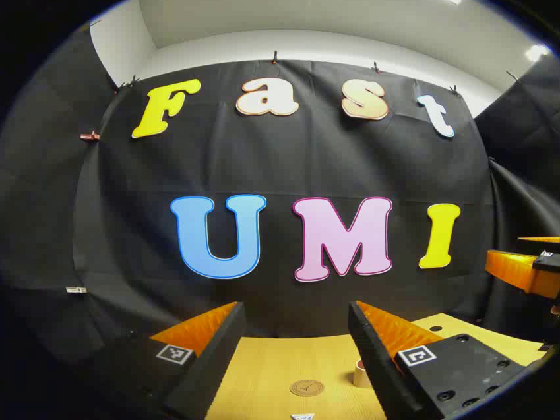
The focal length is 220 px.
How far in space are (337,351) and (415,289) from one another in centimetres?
40.8

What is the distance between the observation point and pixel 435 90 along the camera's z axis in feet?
2.226

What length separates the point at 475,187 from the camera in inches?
25.01

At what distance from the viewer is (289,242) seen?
66.9 cm

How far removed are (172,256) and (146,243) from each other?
4.75 inches

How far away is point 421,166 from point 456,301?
73.1 cm

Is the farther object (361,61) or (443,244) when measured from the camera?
(361,61)

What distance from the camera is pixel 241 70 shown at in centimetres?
73.0

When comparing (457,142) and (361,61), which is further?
(361,61)

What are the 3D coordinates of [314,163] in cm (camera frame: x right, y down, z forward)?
(11.3, -17.9, 68.7)

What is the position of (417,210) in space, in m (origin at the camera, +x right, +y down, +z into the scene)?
(0.498, 0.002, 0.655)

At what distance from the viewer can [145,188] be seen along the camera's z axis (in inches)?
26.21

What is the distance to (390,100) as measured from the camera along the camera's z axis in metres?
0.685

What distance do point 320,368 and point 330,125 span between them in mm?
950

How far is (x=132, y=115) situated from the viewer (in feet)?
2.368

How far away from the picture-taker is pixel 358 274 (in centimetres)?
65.9

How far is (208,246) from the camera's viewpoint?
2.163 ft

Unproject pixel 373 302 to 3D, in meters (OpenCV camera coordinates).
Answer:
(0.336, 0.389, 0.656)

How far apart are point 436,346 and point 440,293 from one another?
91.3 centimetres

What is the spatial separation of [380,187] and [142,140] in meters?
0.950
